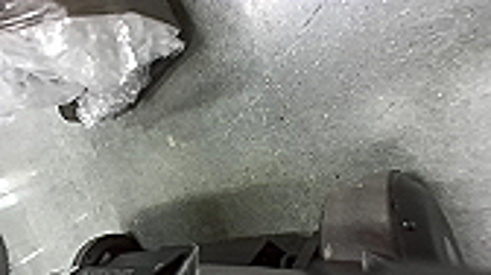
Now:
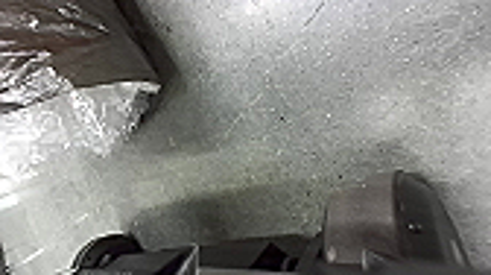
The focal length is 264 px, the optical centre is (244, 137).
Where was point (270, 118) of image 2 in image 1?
[269, 118]
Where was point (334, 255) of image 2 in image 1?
[331, 252]
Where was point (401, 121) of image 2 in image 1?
[398, 121]
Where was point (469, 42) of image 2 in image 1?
[463, 45]
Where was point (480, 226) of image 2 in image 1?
[474, 224]
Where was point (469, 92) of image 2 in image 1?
[463, 93]
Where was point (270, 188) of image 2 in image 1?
[269, 188]
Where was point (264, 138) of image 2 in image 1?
[264, 138]
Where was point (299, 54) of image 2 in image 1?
[298, 54]
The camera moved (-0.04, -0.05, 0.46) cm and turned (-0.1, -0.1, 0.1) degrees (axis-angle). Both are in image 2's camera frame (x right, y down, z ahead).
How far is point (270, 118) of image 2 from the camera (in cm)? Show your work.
Match in image 1: (269, 118)
Lens distortion: small
Without the rotation = (269, 118) rotated by (0.1, 0.1, -0.1) degrees = (269, 117)
Disparity in x = 269 - 270 = -1 px, too small to triangulate
Depth by eye ≈ 32.5 cm
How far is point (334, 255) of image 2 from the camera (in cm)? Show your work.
Match in image 1: (331, 252)
Lens distortion: small
Without the rotation = (331, 252) rotated by (0.1, 0.1, -0.1) degrees = (332, 251)
Disparity in y = 251 - 255 = -4 px, too small to triangulate
Depth by eye ≈ 17.8 cm
